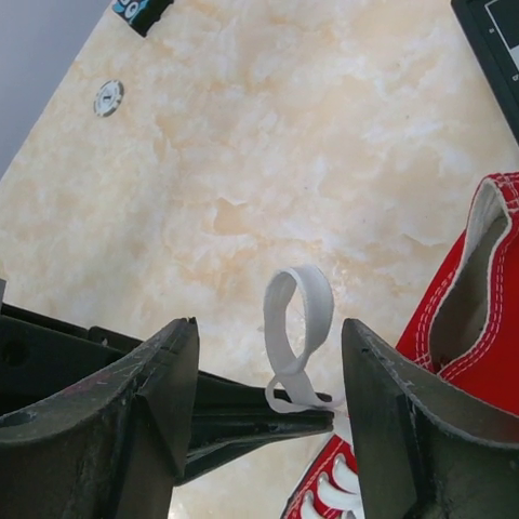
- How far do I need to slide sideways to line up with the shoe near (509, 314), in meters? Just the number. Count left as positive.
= -0.092
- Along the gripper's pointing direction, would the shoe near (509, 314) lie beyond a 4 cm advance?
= no
